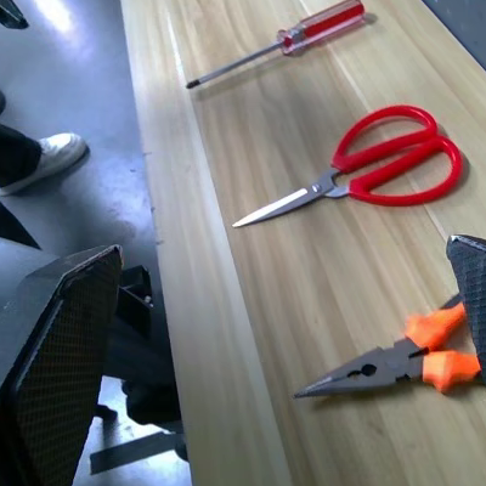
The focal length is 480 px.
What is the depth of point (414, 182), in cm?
33.9
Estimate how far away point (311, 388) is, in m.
0.266
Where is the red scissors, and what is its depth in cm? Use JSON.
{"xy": [417, 146], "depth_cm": 35.6}
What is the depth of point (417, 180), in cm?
34.0
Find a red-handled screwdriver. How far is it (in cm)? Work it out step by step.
Position in the image: (348, 13)
Edge pixels: (187, 88), (363, 6)
Apparent size = sqrt((363 - 187)^2 + (88 - 6)^2) = 194 px
Real size: about 18.3 cm
Distance = focal length * real size / apparent size = 480 * 18.3 / 194 = 45.3 cm
